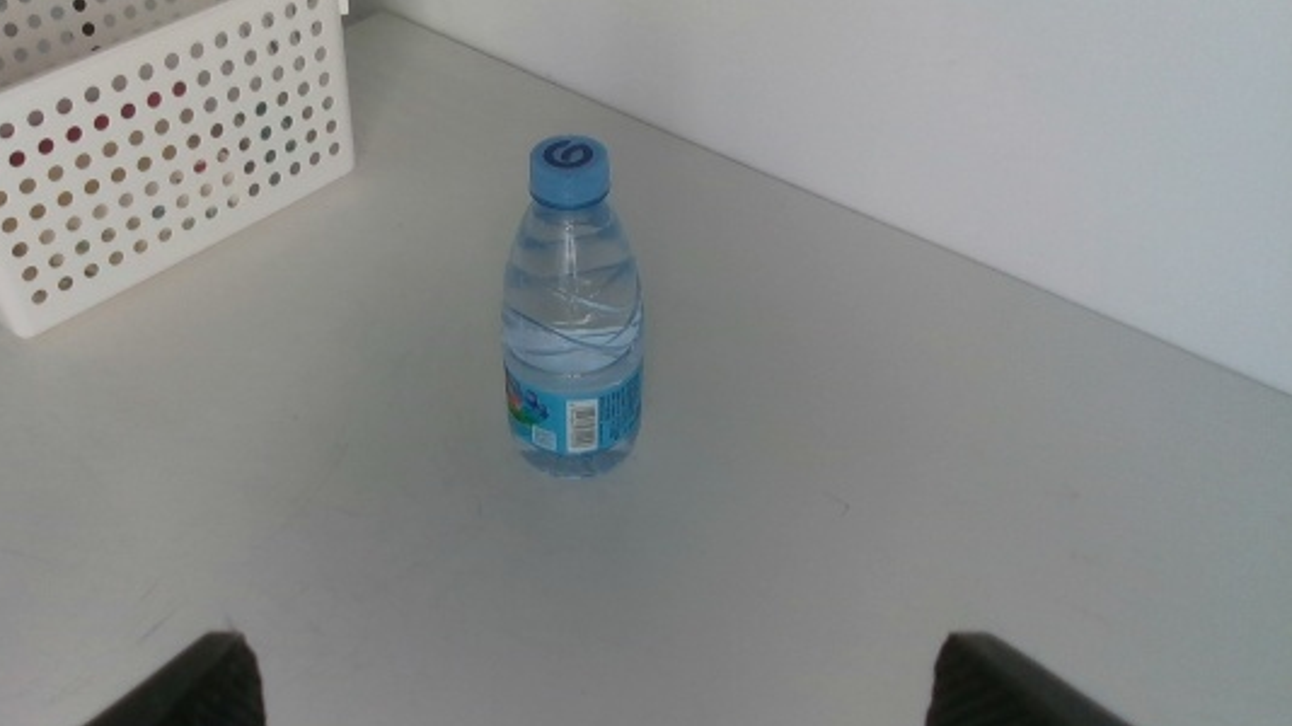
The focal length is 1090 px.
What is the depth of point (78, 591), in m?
0.491
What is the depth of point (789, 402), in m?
0.566
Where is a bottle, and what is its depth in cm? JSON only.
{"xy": [572, 272], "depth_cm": 43.6}
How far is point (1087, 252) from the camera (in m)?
0.592
